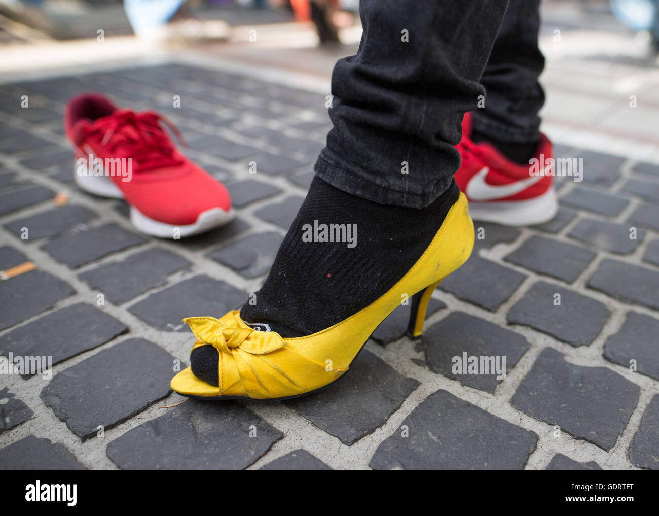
How big is the gray paving stone located at column 195, row 439 along its longest side, in meters? Roughly is fine.
Answer: 0.11
How big is the yellow high heel shoe located at column 326, row 346 along its longest side, in meters? Roughly is fine.
Answer: 0.22
The red running shoe on ground located at column 142, row 168 width, in meters? Roughly is fine.
Answer: 0.09
For a 0.04m opening, is the black sock located at column 335, row 266 narrow enough?
Answer: No.
whats closer to the camera the black sock located at column 335, row 266 or the red running shoe on ground located at column 142, row 168
Answer: black sock
